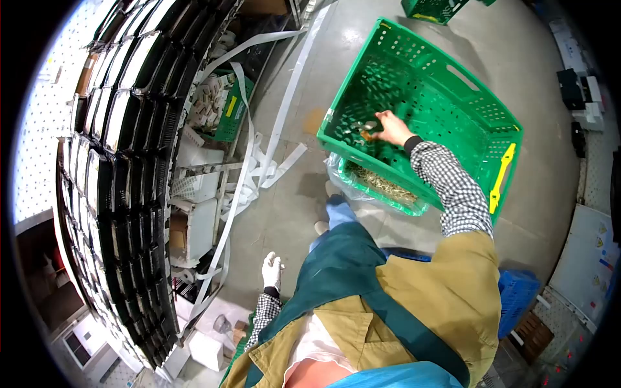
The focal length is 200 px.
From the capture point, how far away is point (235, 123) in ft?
3.502

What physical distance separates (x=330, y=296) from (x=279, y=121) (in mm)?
1245

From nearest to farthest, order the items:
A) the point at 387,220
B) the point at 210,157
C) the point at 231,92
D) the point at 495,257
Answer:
the point at 495,257 < the point at 231,92 < the point at 210,157 < the point at 387,220

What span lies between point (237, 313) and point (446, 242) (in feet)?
6.636

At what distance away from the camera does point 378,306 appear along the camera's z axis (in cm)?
22.9

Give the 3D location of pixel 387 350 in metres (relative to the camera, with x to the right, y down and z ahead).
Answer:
(0.064, 0.147, 0.142)

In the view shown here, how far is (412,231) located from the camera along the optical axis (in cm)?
138.1

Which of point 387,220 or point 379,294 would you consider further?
point 387,220

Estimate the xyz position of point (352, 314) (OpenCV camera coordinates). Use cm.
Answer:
(3.7, 13.8, 20.5)

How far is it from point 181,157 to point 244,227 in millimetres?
732

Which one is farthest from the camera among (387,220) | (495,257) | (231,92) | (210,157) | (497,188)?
(387,220)

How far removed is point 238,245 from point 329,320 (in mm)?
1417

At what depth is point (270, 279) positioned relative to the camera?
559 mm

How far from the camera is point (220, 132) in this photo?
3.135 ft

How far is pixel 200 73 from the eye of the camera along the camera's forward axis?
51.7cm

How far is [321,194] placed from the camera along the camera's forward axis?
1.348 metres

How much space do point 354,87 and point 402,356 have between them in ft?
2.208

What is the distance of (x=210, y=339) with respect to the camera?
1.663 metres

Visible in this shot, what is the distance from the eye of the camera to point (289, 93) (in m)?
1.249

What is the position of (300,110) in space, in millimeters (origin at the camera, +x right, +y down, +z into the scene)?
(-143, -589, 1277)

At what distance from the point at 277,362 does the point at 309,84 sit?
146.4cm

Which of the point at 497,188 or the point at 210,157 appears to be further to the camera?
the point at 210,157
